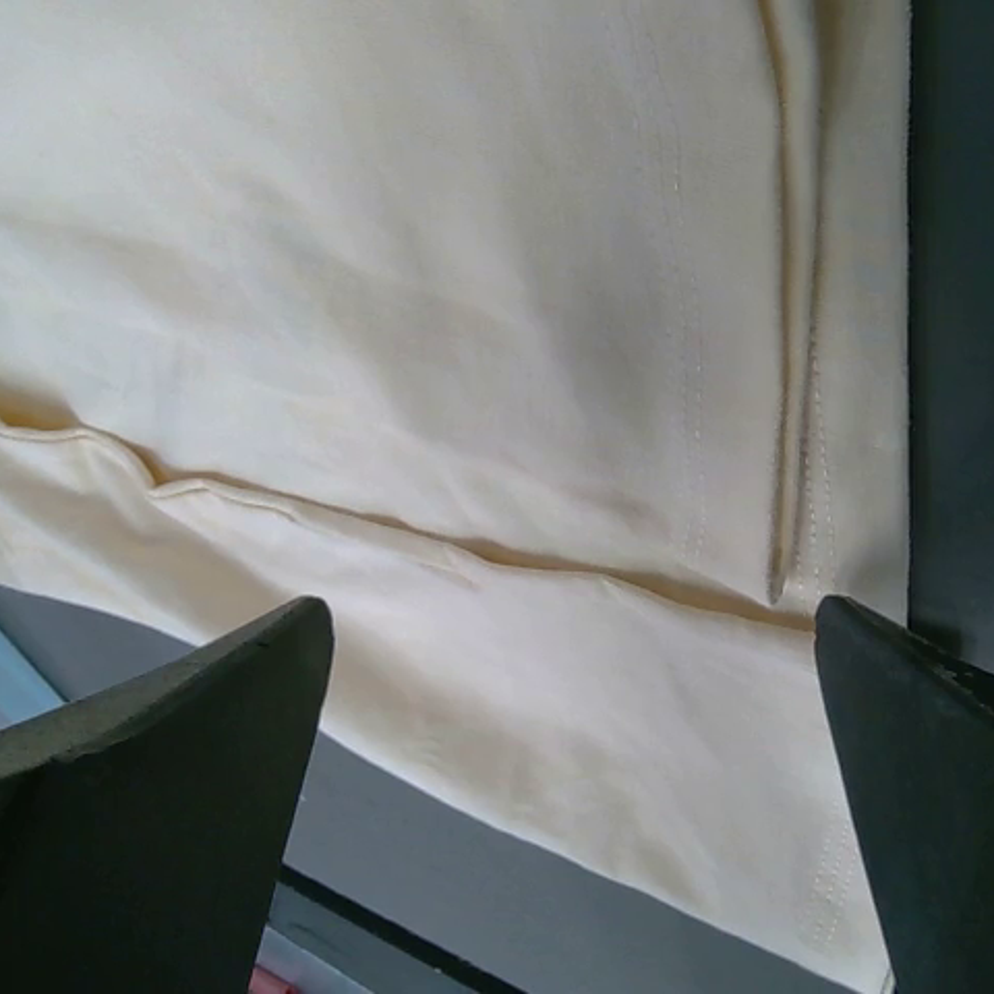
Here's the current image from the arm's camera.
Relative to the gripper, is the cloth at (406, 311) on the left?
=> Yes
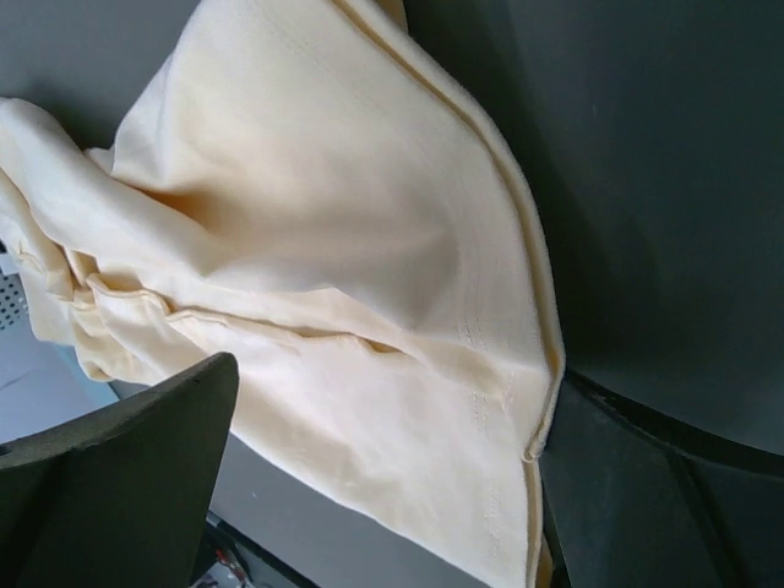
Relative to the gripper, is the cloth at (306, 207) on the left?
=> Yes
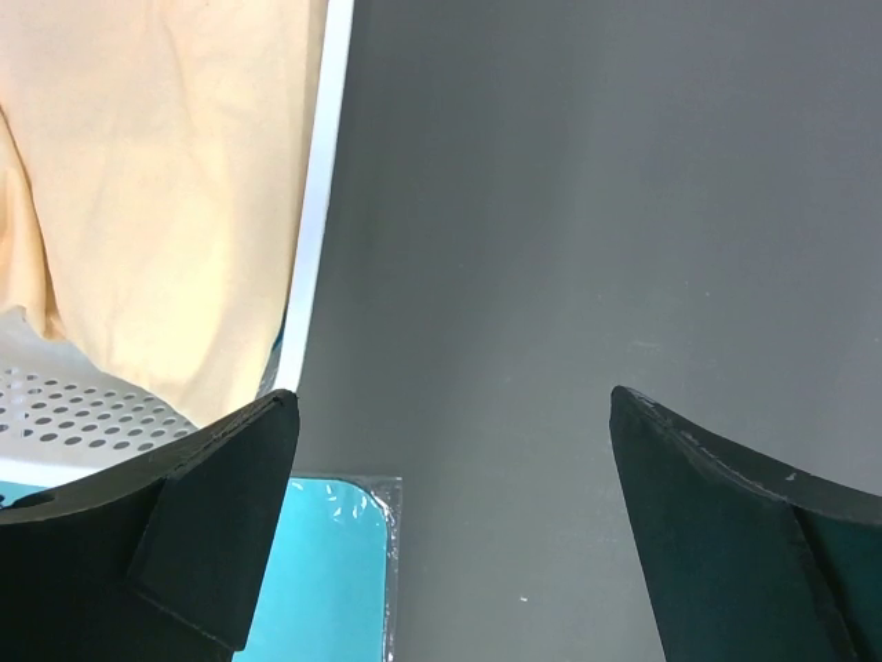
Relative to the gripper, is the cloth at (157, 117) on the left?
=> Yes
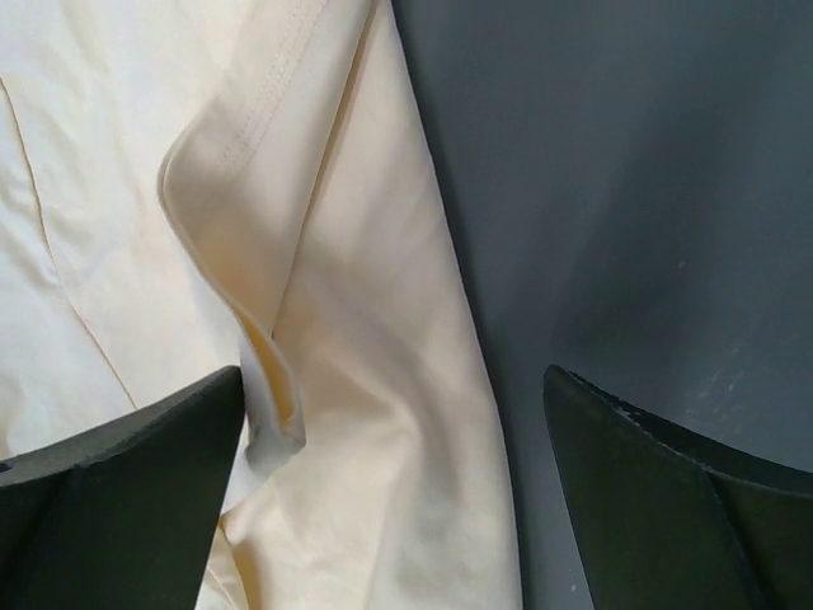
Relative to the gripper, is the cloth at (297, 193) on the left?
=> Yes
